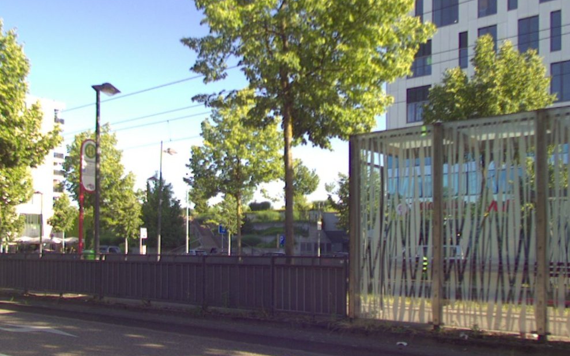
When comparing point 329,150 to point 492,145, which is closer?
point 492,145

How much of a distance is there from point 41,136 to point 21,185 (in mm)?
23844

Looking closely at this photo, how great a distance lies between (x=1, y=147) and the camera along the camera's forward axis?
51.6ft

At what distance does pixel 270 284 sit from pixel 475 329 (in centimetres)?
306

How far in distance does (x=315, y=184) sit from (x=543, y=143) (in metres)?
63.9

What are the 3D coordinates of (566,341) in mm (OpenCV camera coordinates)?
(3118, 1787, 6653)

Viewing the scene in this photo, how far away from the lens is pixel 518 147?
7242mm

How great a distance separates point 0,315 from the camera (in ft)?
35.8

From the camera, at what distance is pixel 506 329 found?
7154mm

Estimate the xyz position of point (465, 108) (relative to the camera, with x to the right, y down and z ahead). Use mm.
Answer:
(5443, -2007, 18556)

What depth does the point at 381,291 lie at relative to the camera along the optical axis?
8.71 metres

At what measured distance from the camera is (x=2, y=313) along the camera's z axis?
446 inches

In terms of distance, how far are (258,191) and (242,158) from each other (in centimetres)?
185

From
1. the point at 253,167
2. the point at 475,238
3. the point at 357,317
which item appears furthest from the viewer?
the point at 253,167

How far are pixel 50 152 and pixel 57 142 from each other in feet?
1.13

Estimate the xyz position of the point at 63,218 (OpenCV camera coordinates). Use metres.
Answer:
(-19.96, 3.53, 50.04)

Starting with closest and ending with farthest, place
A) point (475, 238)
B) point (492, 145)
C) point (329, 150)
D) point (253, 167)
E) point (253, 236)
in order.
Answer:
point (475, 238), point (492, 145), point (329, 150), point (253, 167), point (253, 236)

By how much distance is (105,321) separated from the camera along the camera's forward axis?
32.7 feet

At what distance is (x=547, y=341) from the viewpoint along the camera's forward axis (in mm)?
6721

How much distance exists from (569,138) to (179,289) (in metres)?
6.39

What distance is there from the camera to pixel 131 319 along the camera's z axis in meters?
9.65

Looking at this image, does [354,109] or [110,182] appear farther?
[110,182]

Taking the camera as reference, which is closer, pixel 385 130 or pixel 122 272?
pixel 385 130
